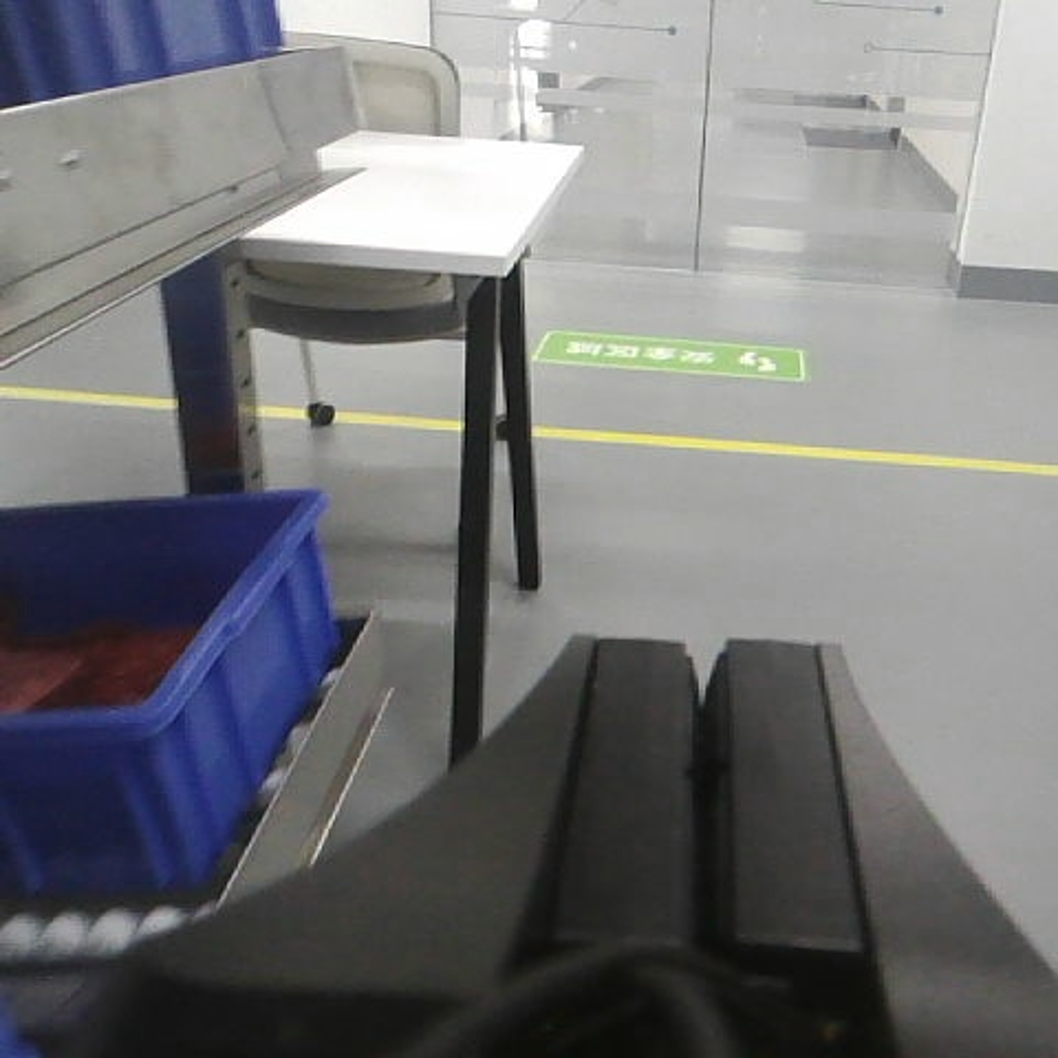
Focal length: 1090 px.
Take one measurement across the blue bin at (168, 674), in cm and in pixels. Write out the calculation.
Actual size ~ 36.9 cm
Opposite edges: (168, 501), (168, 887)
Size in pixels = 887 - 501 = 386 px
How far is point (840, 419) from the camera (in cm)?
280.0
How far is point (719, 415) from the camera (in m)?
2.795
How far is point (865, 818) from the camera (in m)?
0.091
